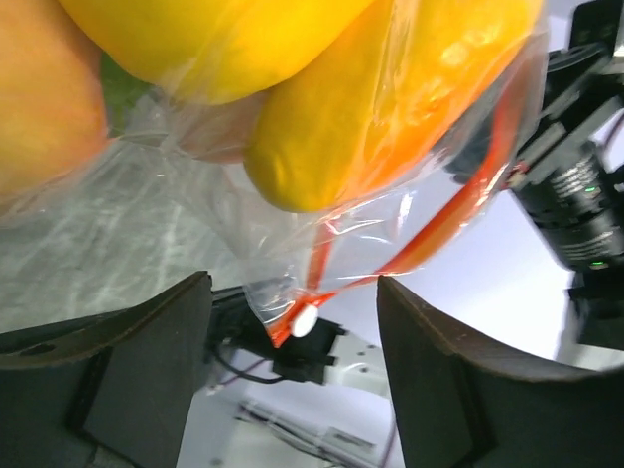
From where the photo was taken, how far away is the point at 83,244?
215 millimetres

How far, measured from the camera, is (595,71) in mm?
220

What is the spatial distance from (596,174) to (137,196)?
287 mm

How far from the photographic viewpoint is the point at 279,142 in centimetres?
11.1

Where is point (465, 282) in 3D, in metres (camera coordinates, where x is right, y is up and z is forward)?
(0.319, -0.100, 0.806)

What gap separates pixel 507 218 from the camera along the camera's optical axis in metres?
0.796

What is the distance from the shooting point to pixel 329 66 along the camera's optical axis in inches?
3.91

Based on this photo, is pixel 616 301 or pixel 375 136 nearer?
pixel 375 136

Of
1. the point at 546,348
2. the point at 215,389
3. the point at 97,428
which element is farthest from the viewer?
the point at 546,348

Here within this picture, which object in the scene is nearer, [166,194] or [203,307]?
[203,307]

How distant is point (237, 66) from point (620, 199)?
27.4 cm

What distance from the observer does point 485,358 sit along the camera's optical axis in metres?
0.074

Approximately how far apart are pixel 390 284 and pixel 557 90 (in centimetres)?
17.9

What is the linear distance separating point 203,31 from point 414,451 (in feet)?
0.342

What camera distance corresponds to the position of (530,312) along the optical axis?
0.783 meters

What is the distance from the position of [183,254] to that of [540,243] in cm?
72.9

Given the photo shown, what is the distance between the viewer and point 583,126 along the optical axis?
218 mm

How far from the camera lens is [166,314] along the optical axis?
10.1 cm

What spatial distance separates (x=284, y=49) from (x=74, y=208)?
16.6 cm

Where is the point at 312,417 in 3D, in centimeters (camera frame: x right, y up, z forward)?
(0.2, -40.7, 85.2)

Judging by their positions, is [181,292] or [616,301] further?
[616,301]

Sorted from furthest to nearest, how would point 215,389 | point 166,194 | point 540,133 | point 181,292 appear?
point 215,389
point 166,194
point 540,133
point 181,292

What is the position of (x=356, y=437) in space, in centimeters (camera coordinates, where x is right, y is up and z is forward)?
(9.7, -44.3, 83.7)
